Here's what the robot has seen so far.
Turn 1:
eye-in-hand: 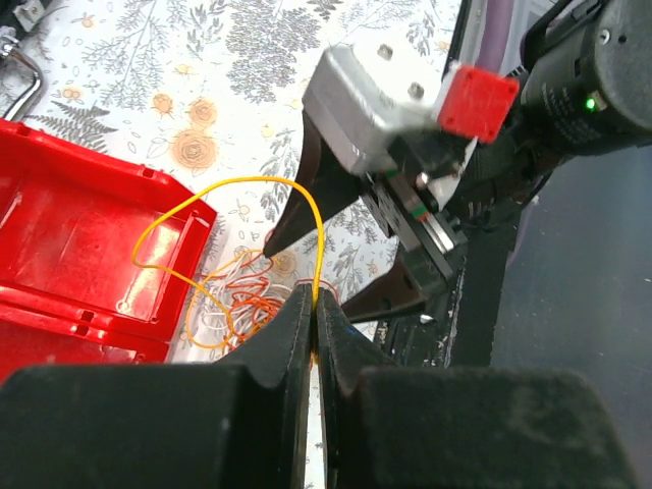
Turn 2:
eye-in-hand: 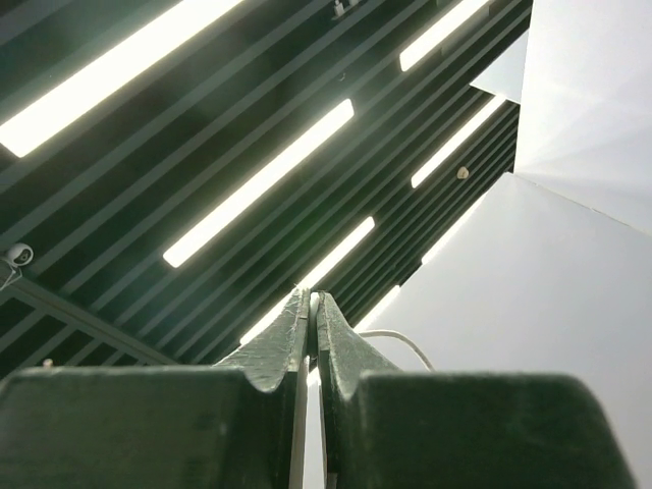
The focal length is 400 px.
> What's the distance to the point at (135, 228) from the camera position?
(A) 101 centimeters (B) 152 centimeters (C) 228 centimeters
B
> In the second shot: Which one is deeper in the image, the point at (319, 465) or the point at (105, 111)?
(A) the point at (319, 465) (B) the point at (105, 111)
B
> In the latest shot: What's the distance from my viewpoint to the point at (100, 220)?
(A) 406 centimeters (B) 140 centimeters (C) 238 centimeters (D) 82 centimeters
B
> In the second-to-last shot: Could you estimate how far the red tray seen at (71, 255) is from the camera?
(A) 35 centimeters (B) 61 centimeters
A
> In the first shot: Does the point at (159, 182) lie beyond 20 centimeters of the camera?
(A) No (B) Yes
B
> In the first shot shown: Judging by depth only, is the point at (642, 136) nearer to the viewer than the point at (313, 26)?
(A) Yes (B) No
A
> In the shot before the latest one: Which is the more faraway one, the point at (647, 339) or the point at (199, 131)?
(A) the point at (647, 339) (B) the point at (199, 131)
A
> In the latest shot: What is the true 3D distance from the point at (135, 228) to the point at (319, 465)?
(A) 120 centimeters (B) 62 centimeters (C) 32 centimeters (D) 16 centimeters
A
